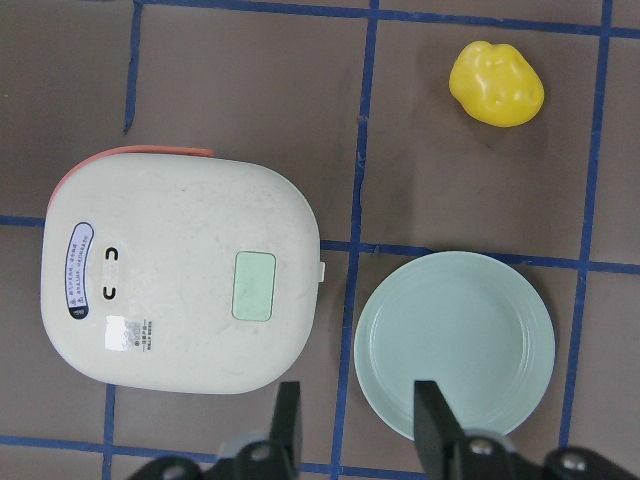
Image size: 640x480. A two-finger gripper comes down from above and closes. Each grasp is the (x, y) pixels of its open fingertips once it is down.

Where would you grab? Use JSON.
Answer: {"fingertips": [[450, 107], [503, 43]]}

